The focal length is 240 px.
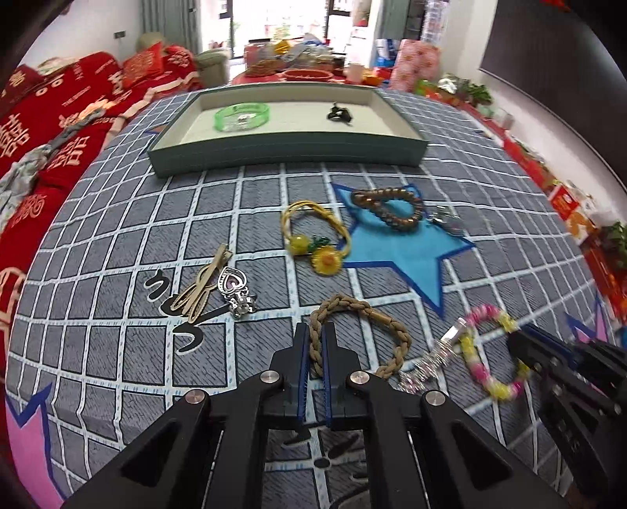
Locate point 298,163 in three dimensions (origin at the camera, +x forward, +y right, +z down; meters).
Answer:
(0.220, -0.017, -0.102)

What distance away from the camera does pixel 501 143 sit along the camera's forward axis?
1.272m

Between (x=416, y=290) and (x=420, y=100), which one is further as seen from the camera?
(x=420, y=100)

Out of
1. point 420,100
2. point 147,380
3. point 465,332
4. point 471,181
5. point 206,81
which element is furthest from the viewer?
point 206,81

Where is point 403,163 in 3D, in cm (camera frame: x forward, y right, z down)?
(23.3, 9.5, -11.4)

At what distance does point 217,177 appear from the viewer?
0.666 ft

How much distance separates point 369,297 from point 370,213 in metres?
0.076

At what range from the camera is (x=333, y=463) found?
0.091 meters

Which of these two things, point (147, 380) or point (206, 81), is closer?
point (147, 380)

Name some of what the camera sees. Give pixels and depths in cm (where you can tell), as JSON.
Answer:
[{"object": "green tray", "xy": [282, 151], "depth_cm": 20.7}, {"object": "silver star clip", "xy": [431, 360], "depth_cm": 12.2}, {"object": "green bangle", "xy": [242, 116]}, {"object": "black clip", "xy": [339, 114], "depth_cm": 27.9}, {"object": "yellow sunflower hair tie", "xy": [314, 235]}, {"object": "silver heart earring", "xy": [235, 286], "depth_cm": 14.0}]

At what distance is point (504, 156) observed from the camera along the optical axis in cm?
32.0

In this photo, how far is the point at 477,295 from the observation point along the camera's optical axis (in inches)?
6.01

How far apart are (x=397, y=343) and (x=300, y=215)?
0.114 metres

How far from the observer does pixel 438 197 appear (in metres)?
0.211

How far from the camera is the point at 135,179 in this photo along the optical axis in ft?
0.668

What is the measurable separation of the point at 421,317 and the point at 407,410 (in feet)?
0.295

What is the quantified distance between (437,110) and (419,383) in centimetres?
55.8

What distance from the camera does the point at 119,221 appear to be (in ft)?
0.554
